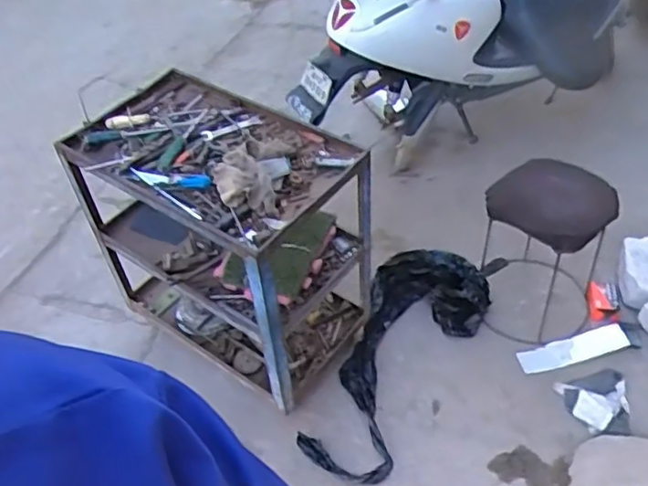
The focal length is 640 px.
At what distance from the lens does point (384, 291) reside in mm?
2052

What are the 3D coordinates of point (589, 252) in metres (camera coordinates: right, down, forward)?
(0.851, 0.031, 2.046)

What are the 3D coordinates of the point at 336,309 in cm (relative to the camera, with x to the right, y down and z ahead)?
(3.8, 20.7, 199.0)

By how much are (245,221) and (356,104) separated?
1.442m

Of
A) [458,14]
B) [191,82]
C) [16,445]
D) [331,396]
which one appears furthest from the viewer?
[458,14]

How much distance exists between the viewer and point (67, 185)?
2.554 m

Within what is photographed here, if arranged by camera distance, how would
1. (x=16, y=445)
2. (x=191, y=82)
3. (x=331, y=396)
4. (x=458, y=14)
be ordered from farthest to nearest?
(x=458, y=14) → (x=331, y=396) → (x=191, y=82) → (x=16, y=445)

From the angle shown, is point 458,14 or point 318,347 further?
point 458,14

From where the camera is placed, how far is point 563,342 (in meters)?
1.955

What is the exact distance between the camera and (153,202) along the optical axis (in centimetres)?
145.7

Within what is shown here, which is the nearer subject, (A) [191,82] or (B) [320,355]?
(A) [191,82]

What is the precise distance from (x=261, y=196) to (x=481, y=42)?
134.2 centimetres

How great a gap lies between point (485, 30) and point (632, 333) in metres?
1.136

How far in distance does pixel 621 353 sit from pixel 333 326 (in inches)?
34.22

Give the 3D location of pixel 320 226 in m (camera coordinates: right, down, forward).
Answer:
(-0.008, -0.045, 1.692)

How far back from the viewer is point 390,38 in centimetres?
217.8

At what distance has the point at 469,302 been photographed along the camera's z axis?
204.9 centimetres

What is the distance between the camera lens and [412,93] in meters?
2.372

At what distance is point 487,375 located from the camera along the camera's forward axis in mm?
1946

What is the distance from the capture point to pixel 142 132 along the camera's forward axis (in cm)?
161.7

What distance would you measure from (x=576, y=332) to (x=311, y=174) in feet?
3.460

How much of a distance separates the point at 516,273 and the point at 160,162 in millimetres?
1275

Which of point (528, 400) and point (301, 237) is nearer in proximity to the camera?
point (301, 237)
